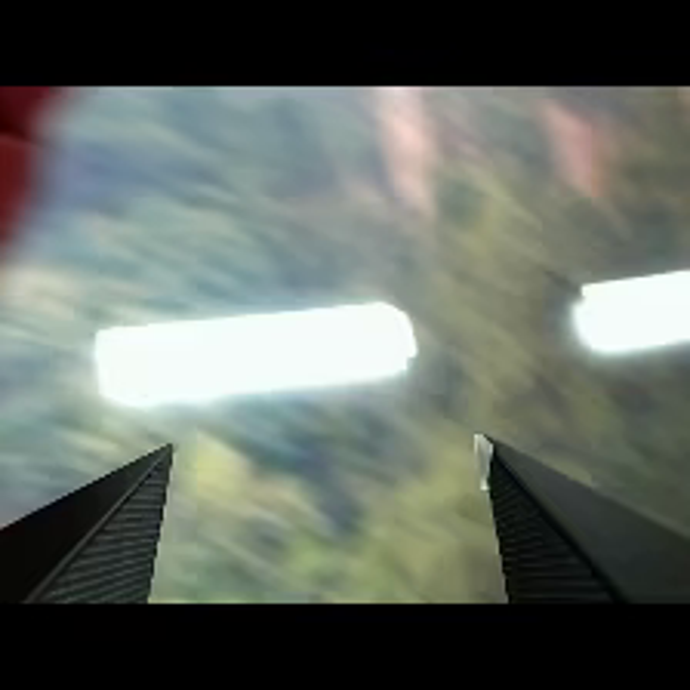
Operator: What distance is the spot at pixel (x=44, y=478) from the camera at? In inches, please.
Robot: 14.8
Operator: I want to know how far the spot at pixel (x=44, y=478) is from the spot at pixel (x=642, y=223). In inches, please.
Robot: 18.8
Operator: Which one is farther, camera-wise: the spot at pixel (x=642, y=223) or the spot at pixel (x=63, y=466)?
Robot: spot at pixel (x=642, y=223)
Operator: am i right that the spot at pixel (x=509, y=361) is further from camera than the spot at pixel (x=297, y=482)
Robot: yes
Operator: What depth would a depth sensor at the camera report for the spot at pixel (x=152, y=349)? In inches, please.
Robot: 16.2
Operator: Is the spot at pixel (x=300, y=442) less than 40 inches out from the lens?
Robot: yes
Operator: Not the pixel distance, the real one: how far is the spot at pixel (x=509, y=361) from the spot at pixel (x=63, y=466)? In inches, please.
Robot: 11.5
